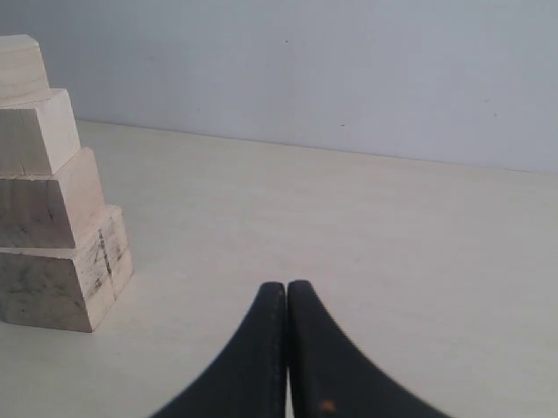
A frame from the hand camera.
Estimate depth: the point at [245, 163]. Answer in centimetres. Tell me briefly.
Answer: The distance between the lens and the point at [245, 163] is 65.4 centimetres.
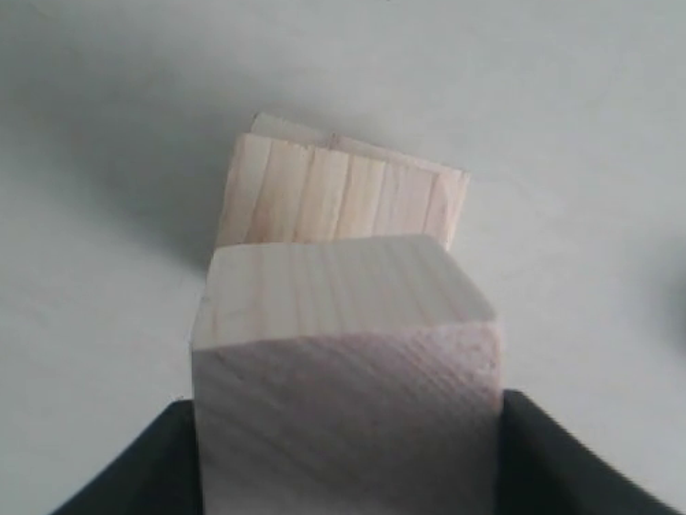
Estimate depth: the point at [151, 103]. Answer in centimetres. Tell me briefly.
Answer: The distance between the lens and the point at [151, 103] is 32.1 centimetres.
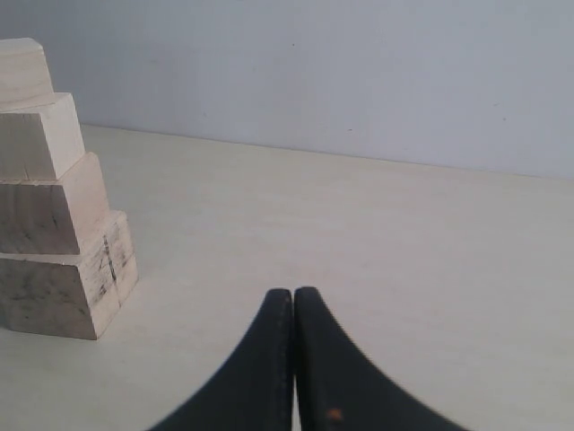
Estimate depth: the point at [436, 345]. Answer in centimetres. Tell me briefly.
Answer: The distance between the lens and the point at [436, 345] is 36.3 centimetres.
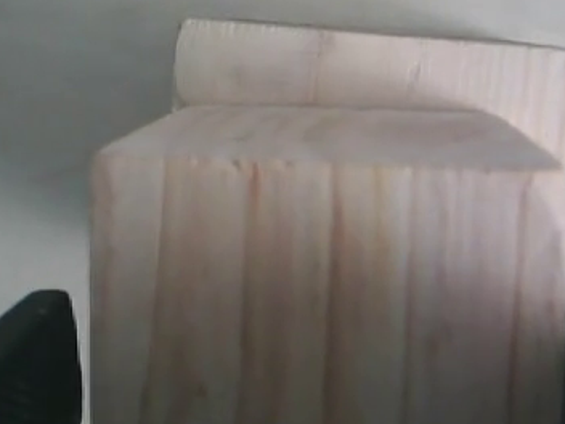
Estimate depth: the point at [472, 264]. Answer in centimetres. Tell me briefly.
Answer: The distance between the lens and the point at [472, 264] is 9.6 centimetres.
